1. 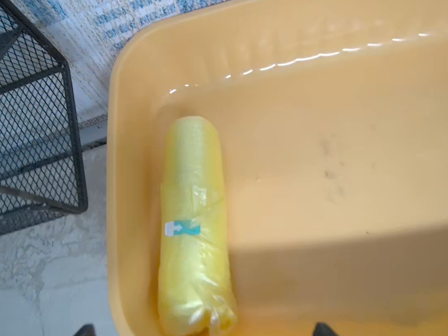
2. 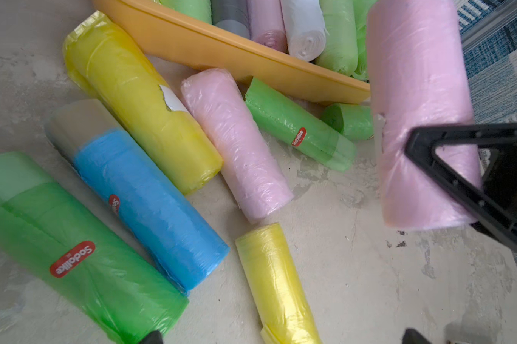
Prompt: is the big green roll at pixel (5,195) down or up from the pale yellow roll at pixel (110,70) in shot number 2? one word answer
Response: down

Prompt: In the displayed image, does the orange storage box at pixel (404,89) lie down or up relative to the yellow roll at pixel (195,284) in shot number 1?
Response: up

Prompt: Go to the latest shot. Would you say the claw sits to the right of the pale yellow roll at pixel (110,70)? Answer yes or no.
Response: yes

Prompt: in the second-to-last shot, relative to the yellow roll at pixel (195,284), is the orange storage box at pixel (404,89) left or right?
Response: right

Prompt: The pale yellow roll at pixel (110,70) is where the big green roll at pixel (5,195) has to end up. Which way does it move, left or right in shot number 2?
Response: right

